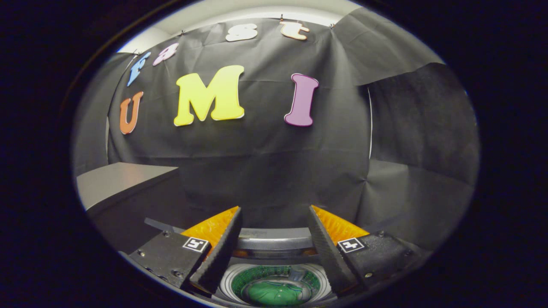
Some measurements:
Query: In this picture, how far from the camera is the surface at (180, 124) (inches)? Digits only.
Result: 20.5
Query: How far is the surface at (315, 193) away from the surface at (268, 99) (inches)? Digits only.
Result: 22.0
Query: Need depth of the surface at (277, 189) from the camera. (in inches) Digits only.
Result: 25.5
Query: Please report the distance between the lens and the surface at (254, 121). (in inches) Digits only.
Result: 22.6
